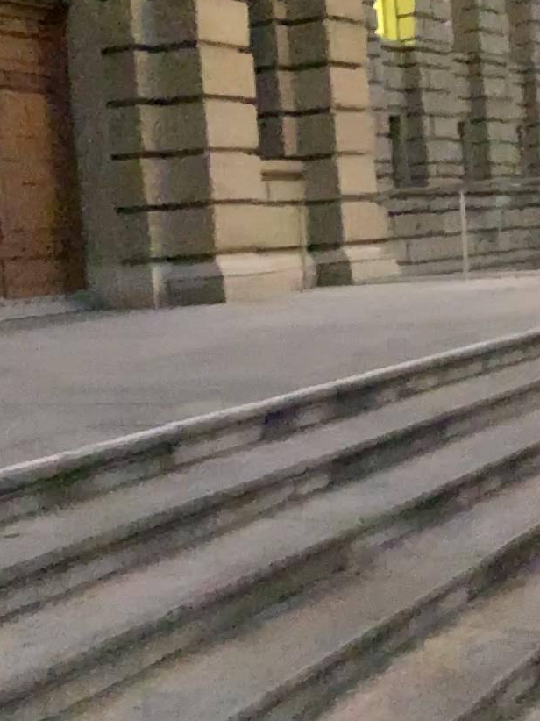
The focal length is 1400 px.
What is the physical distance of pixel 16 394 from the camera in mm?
4937

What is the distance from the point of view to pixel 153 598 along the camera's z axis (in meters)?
3.51

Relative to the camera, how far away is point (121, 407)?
4.71m

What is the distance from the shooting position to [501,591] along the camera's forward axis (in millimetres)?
4227

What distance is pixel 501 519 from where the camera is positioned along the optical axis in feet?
14.6

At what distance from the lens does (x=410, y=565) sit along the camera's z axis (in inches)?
160
